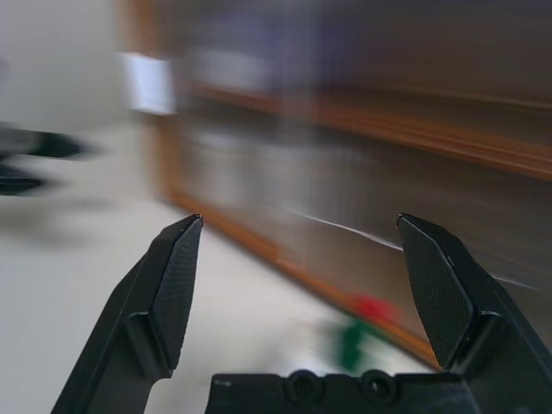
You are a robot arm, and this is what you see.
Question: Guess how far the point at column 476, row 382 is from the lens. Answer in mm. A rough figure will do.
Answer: 71mm

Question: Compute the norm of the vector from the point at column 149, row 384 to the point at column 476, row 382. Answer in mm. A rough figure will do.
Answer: 70mm

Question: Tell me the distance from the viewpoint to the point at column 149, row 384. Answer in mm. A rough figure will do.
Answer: 74mm

